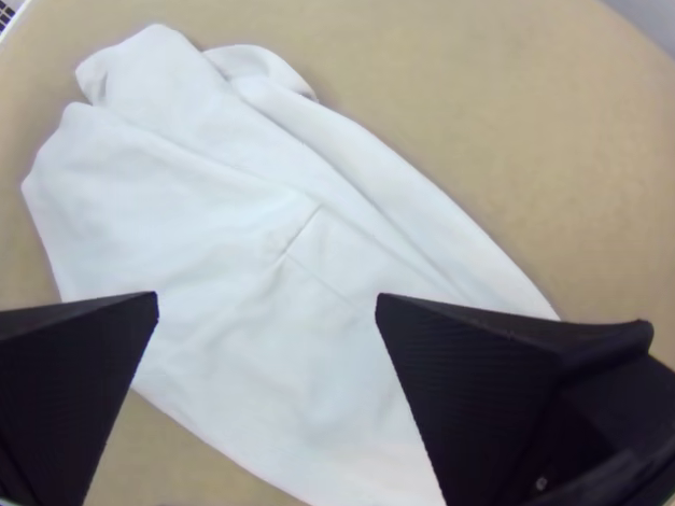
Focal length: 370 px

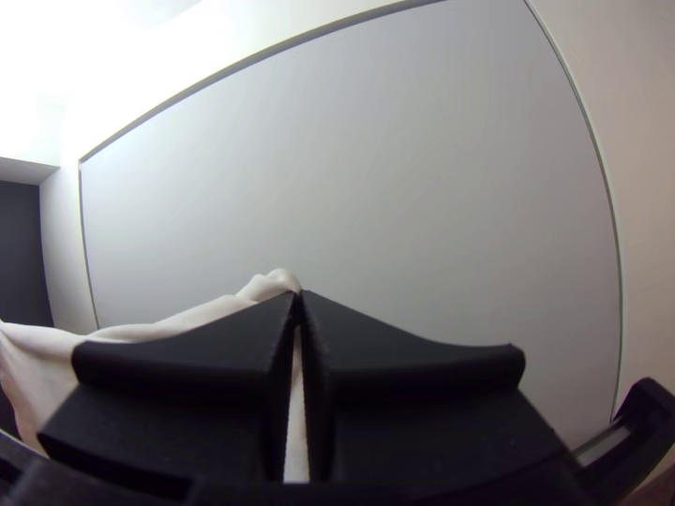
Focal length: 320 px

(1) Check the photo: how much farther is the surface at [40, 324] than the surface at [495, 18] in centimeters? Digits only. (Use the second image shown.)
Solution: 54.9
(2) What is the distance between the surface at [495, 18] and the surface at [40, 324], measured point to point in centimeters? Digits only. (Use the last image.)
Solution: 240.6
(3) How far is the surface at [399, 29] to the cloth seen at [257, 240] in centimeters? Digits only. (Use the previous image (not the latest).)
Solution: 20.6
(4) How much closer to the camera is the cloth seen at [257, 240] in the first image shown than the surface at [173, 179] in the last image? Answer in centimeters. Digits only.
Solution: 69.2
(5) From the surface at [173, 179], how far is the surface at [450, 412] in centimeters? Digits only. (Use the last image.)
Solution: 106.2
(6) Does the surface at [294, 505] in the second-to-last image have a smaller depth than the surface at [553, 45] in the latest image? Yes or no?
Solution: Yes.
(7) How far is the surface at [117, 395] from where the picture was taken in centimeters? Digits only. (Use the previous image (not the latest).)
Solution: 7.8
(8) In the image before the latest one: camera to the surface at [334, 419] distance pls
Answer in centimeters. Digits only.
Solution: 23.4
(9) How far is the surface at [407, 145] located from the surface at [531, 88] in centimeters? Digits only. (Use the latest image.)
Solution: 38.7
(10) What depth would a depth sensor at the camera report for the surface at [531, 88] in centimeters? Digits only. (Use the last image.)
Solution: 64.2
